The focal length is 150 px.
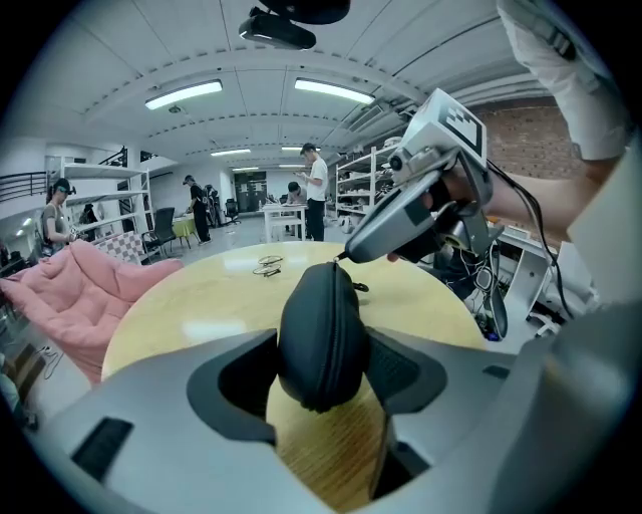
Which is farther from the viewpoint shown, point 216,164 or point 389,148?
point 216,164

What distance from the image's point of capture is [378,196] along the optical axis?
2.847 m

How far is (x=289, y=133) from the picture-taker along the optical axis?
3681mm

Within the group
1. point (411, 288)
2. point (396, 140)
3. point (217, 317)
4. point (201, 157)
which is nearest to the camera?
point (217, 317)

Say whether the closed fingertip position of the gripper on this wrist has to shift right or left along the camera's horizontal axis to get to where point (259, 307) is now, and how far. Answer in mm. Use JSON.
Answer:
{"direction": "left", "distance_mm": 101}

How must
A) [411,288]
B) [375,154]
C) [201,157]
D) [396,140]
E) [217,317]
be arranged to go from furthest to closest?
[201,157]
[375,154]
[396,140]
[411,288]
[217,317]

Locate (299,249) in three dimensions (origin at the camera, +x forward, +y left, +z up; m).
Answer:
(0.469, 0.064, 0.020)

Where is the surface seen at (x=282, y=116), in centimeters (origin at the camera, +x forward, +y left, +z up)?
(271.5, 86.7, 321.5)

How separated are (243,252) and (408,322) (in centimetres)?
45.4

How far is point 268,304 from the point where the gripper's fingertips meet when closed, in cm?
14.6

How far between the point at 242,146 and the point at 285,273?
19.705ft

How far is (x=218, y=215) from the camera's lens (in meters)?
5.126

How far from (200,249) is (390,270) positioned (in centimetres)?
376.2

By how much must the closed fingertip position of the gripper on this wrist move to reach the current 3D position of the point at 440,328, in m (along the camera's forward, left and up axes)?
(0.055, -0.159, -0.048)

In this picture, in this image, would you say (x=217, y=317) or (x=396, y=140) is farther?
(x=396, y=140)

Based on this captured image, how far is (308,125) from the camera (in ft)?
10.065

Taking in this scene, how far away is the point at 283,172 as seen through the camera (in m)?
5.501

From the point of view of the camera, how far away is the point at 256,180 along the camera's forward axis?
17.929ft

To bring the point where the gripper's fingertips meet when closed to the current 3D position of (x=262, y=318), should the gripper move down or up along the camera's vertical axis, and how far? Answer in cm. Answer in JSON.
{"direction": "down", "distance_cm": 3.5}

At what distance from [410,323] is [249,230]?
504.8 centimetres

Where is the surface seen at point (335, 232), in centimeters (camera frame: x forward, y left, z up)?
(415.7, -43.2, 65.6)

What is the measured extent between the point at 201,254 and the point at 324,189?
2.641 m

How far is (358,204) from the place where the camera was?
3943mm

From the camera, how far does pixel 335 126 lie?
10.052 feet

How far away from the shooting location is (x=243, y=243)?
3184 millimetres

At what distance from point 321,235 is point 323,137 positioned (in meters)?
3.747
